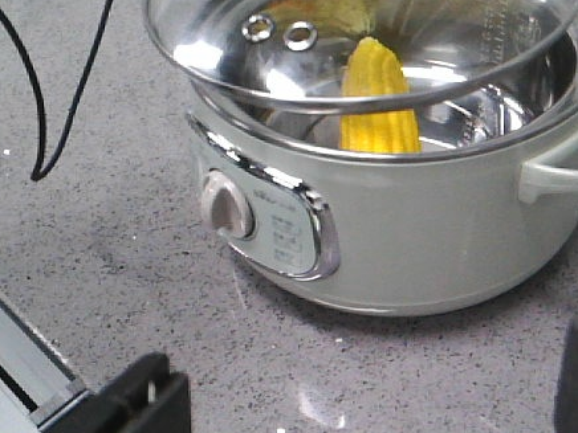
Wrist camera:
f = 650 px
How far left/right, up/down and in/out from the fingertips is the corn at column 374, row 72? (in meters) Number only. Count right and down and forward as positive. (0.006, -0.011, 0.325)
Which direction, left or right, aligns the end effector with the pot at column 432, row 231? right
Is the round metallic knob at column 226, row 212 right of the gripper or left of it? left
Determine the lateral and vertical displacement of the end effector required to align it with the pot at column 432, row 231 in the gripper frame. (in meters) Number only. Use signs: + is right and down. (0.033, 0.048)
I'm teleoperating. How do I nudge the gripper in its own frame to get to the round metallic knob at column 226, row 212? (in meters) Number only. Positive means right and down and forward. (-0.074, 0.048, 0.225)
